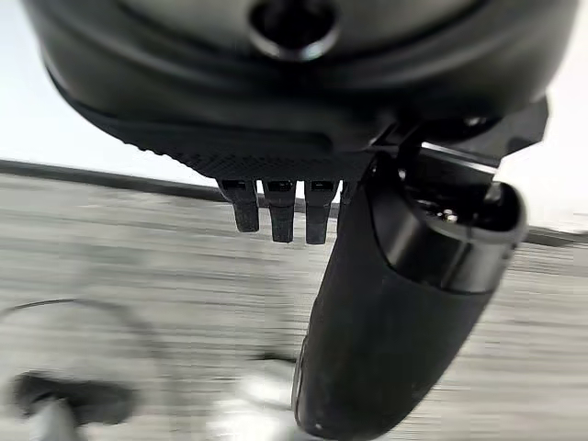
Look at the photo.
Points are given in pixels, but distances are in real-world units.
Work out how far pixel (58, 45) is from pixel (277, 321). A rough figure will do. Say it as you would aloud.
five hundred seventy-eight millimetres
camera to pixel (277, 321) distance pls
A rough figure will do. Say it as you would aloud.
five hundred eighty-three millimetres
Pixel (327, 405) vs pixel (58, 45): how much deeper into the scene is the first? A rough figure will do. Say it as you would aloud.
forty-eight millimetres
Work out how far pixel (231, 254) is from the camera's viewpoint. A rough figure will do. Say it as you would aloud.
five hundred eighty millimetres
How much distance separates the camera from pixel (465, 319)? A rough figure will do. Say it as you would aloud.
sixty-six millimetres
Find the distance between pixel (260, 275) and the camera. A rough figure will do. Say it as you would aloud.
five hundred eighty-two millimetres
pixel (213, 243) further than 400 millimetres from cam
yes
